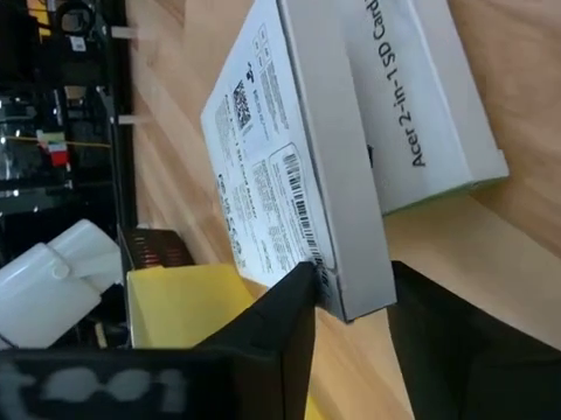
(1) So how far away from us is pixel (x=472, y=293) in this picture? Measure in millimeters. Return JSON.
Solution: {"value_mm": 109}
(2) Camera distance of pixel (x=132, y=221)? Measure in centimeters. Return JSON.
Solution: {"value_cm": 61.2}
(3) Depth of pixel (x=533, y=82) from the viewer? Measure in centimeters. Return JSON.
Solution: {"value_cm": 8.4}
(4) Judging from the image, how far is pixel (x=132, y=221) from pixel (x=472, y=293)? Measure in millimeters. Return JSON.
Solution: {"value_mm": 578}
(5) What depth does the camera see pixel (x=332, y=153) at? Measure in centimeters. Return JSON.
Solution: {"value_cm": 9.2}
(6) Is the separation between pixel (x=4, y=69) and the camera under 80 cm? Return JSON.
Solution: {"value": true}
